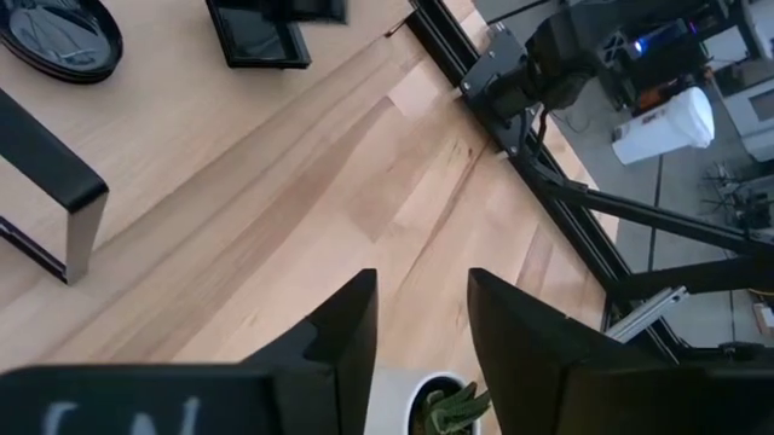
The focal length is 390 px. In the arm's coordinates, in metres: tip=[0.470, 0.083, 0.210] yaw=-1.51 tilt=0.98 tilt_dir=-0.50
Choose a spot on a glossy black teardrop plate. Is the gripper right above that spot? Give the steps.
Glossy black teardrop plate: at (61, 34)
Going straight down, the gripper lands at: (211, 354)
Error right in the picture ≈ -0.122 m
Error up in the picture ≈ 0.148 m
Picture right, in the arm's axes = (cos(yaw), sin(yaw)) = (cos(-1.51), sin(-1.51)) = (0.061, -0.998)
Picture up, in the arm's axes = (-sin(yaw), cos(yaw)) = (0.998, 0.061)
Move = error right × picture right + error up × picture up = -0.122 × (0.061, -0.998) + 0.148 × (0.998, 0.061) = (0.140, 0.131) m
Goal = tip + move = (0.470, 0.083) + (0.140, 0.131) = (0.610, 0.214) m
Distance to move = √(0.140² + 0.131²) = 0.192 m
Lined up (within 0.02 m)? 0.192 ≥ 0.02, so no
